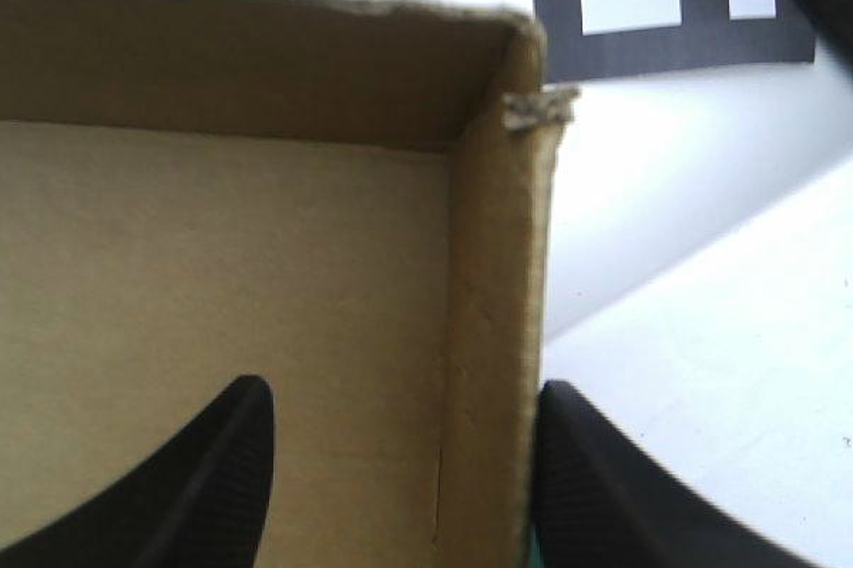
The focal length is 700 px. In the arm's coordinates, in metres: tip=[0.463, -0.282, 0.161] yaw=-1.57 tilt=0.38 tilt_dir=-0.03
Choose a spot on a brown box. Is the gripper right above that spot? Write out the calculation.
Brown box: at (205, 187)
Going straight down, the gripper lands at: (395, 357)
Offset right in the picture: about -0.056 m
Offset up in the picture: about 0.048 m
Picture right, in the arm's axes = (cos(yaw), sin(yaw)) = (cos(-1.57), sin(-1.57)) = (0.001, -1.000)
Picture up, in the arm's axes = (-sin(yaw), cos(yaw)) = (1.000, 0.001)
Move = offset right * picture right + offset up * picture up = -0.056 * (0.001, -1.000) + 0.048 * (1.000, 0.001) = (0.048, 0.056) m
Target = tip + move = (0.463, -0.282) + (0.048, 0.056) = (0.511, -0.226) m
Length of the move = sqrt(0.048^2 + 0.056^2) = 0.074 m
Lined up (within 0.02 m)? 0.074 >= 0.02, so no
